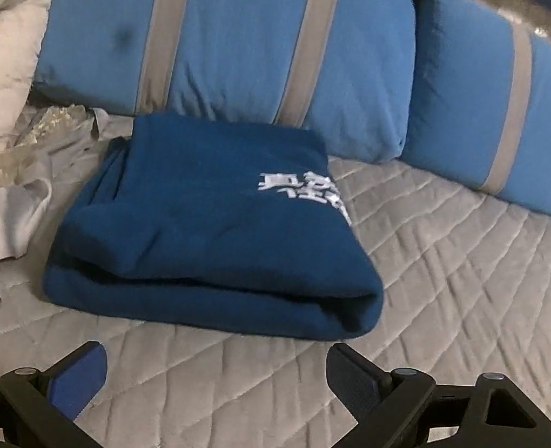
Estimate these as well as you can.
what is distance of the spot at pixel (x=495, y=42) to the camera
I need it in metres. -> 0.522
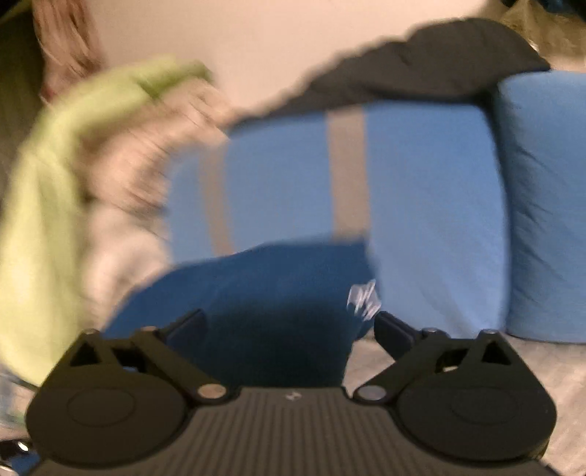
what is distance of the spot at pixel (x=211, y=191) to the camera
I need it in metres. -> 0.434
